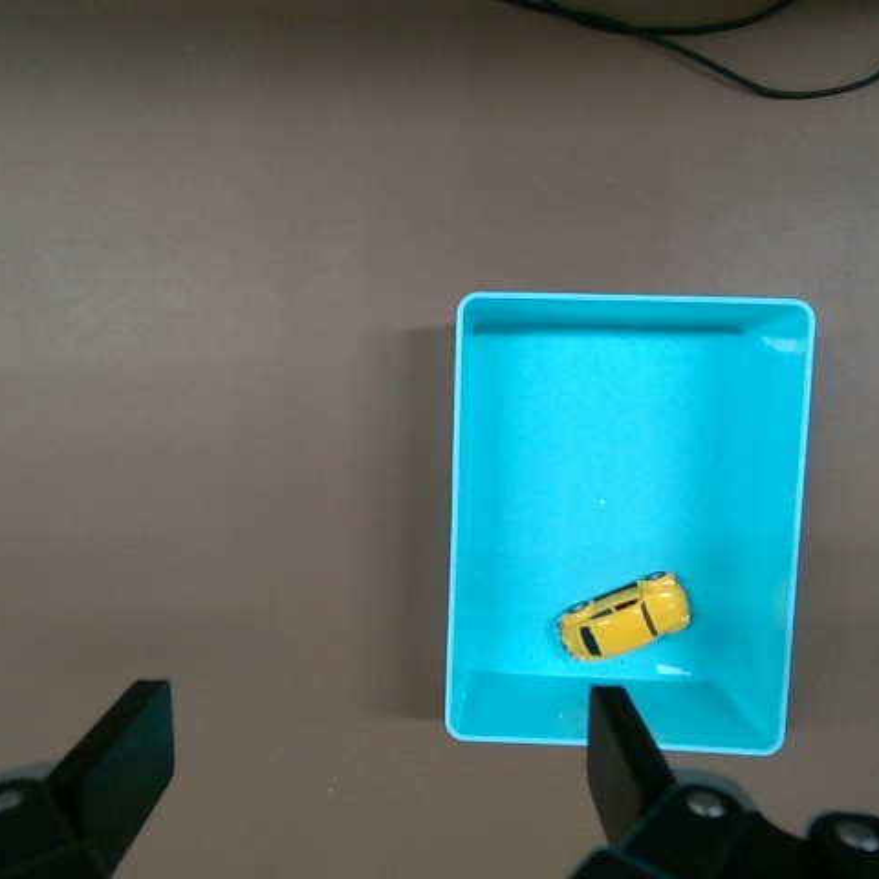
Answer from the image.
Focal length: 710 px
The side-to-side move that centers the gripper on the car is 0.168m to the right.
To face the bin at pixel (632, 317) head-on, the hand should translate 0.168m to the right and 0.111m up.
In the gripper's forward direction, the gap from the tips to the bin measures 0.399m.
